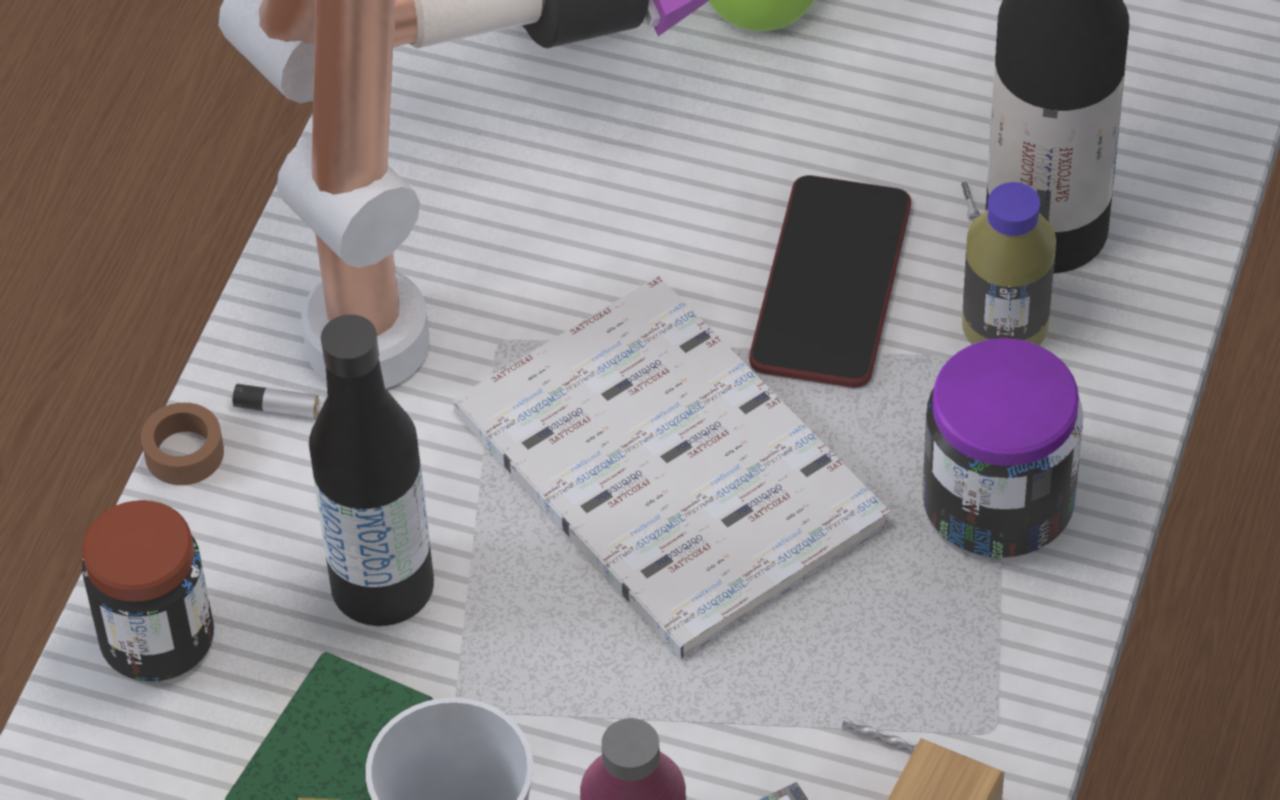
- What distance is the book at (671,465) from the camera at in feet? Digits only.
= 7.8
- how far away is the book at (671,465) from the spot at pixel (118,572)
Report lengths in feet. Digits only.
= 1.1
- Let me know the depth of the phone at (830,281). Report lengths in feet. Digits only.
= 8.1
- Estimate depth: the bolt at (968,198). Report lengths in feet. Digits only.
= 8.2
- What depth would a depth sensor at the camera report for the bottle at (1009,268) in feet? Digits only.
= 7.8
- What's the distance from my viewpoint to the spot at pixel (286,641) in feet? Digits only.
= 7.6
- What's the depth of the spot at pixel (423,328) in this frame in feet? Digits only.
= 7.9
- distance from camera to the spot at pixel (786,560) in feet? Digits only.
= 7.6
